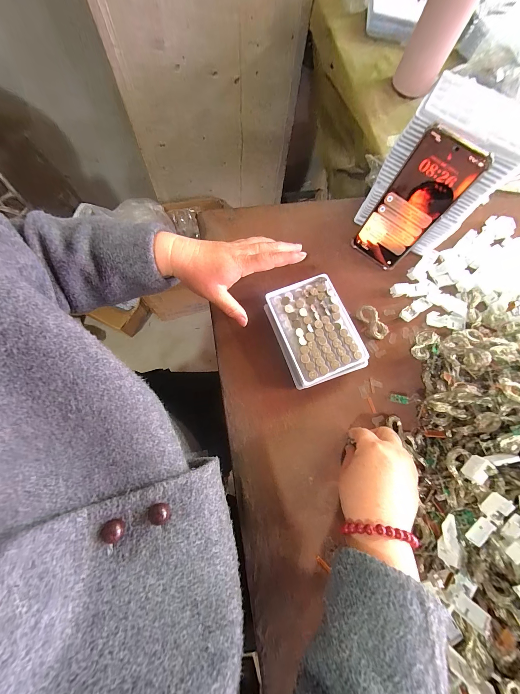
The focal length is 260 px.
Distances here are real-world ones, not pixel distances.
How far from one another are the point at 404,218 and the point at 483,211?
0.834 ft

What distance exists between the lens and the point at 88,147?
98.5cm

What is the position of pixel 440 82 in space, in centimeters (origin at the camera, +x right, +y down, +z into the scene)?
(21.1, -31.0, 30.4)

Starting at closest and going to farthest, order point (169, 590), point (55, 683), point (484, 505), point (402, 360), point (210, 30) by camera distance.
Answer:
1. point (55, 683)
2. point (169, 590)
3. point (484, 505)
4. point (402, 360)
5. point (210, 30)

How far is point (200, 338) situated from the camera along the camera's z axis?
44.16 inches

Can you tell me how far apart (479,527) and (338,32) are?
882mm

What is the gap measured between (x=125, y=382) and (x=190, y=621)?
0.556ft

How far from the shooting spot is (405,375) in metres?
0.375

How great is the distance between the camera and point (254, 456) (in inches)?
12.83

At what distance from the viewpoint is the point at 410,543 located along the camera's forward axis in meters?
0.224

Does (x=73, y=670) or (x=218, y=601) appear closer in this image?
(x=73, y=670)

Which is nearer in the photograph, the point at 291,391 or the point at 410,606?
the point at 410,606

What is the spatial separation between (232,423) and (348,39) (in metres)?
0.797

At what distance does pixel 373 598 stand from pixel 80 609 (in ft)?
0.640

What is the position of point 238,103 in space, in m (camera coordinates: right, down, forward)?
(-0.059, -0.664, 0.708)

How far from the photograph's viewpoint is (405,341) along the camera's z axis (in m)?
0.390

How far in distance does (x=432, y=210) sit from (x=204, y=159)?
77.9cm

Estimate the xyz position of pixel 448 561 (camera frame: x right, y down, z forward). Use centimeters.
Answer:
(20.7, 23.6, 28.6)

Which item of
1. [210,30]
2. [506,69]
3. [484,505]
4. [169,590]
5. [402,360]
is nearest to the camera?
[169,590]

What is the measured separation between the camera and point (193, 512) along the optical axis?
0.639ft

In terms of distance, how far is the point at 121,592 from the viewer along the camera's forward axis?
17.2cm

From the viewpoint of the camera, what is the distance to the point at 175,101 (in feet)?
2.218

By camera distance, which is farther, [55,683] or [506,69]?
[506,69]
